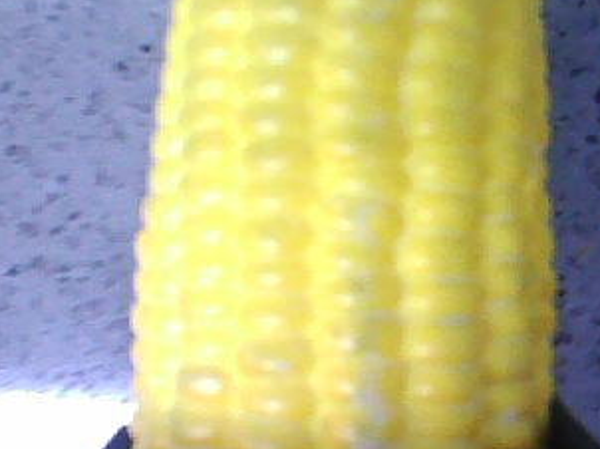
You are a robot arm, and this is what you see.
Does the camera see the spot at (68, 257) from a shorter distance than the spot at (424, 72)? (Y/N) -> N.
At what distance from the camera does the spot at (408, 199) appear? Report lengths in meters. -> Approximately 0.091m.
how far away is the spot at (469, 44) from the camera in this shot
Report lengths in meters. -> Approximately 0.095m.
